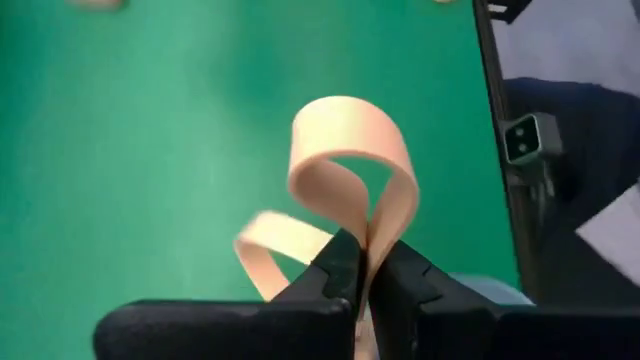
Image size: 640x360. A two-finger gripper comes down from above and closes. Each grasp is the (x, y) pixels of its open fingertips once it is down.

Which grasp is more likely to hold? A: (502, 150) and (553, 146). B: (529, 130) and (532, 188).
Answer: A

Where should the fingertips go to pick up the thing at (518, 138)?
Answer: [[498, 148], [564, 172]]

